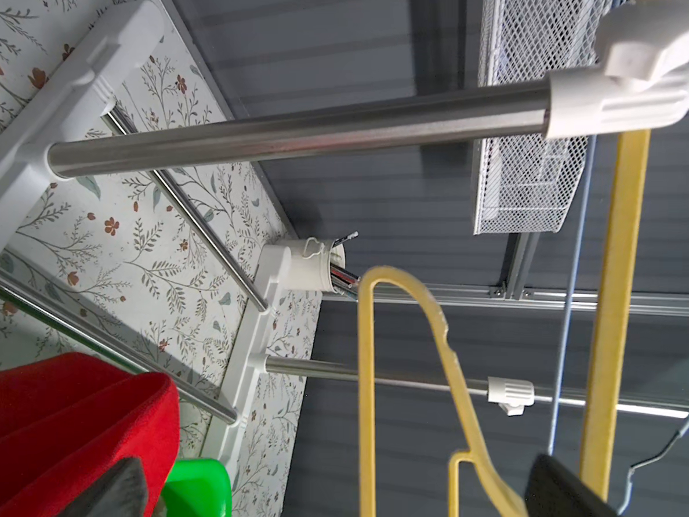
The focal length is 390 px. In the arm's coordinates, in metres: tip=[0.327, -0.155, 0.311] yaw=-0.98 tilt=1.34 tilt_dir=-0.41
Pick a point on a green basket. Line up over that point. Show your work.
Green basket: at (196, 492)
Spot straight below the gripper: left of the picture
Gap right in the picture ≈ 0.254 m
Gap up in the picture ≈ -0.147 m
Picture right, in the arm's axes = (cos(yaw), sin(yaw)) = (cos(-0.98), sin(-0.98)) = (0.557, -0.830)
Picture up, in the arm's axes = (-sin(yaw), cos(yaw)) = (0.830, 0.557)
Move = gap right · picture right + gap up · picture up = 0.254 · (0.557, -0.830) + (-0.147) · (0.830, 0.557) = (0.019, -0.293) m
New position = tip + move = (0.327, -0.155) + (0.019, -0.293) = (0.346, -0.448) m
Length of the move = √(0.019² + (-0.293)²) = 0.294 m
Lined up before moving (within 0.02 m)? 0.294 ≥ 0.02, so no
